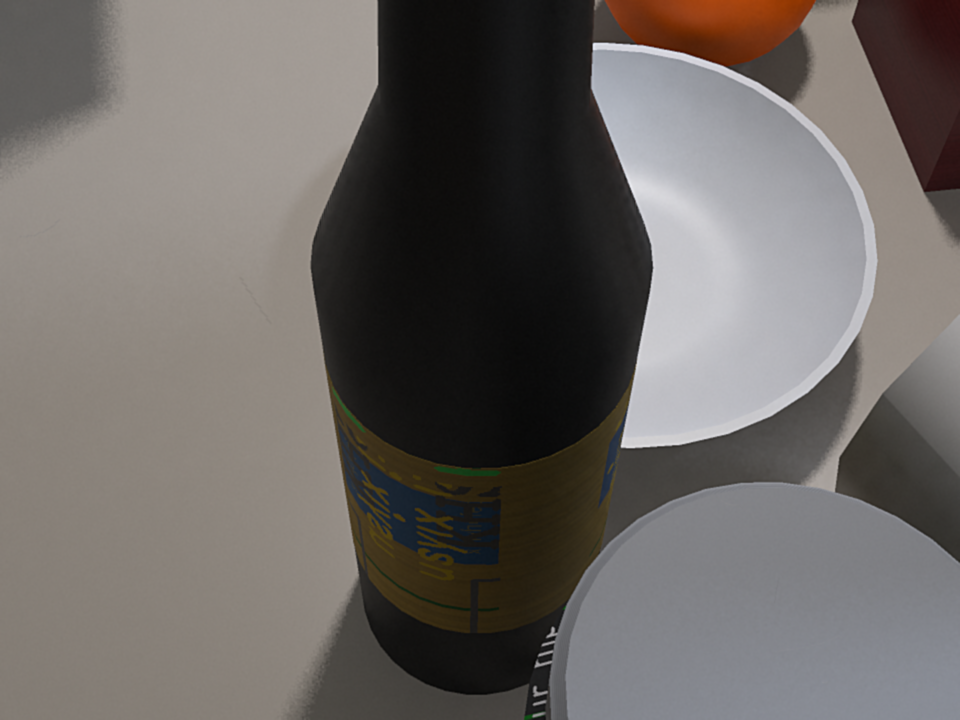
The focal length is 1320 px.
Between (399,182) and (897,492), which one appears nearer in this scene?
(399,182)

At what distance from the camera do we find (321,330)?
233mm

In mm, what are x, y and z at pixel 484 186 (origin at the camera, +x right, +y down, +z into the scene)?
(1, -25, 191)

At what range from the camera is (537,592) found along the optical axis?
284mm

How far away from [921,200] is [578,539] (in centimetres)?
20.9

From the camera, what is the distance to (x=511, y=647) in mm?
305

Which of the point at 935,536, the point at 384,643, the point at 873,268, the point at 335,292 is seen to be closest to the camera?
the point at 335,292

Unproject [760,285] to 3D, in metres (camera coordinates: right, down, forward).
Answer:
(0.084, -0.022, 0.392)

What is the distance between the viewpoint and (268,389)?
37.9 cm

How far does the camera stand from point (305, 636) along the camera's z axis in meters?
0.337

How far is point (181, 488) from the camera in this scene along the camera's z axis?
36.0 centimetres

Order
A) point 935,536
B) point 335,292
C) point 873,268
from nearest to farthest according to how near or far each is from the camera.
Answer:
point 335,292
point 935,536
point 873,268

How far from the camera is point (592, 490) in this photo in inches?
10.26

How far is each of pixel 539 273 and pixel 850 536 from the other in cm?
6.0

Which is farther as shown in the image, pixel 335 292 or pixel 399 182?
pixel 335 292

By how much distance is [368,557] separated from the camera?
291 mm

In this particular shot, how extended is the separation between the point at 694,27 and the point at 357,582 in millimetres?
203

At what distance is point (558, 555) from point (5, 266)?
0.716 ft

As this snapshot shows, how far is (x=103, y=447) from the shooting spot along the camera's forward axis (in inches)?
14.46

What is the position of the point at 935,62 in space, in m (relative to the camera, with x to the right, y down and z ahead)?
(0.140, -0.091, 0.404)

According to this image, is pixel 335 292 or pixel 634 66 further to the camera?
pixel 634 66

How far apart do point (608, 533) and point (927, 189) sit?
0.536 feet

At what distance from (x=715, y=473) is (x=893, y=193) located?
12.3 cm
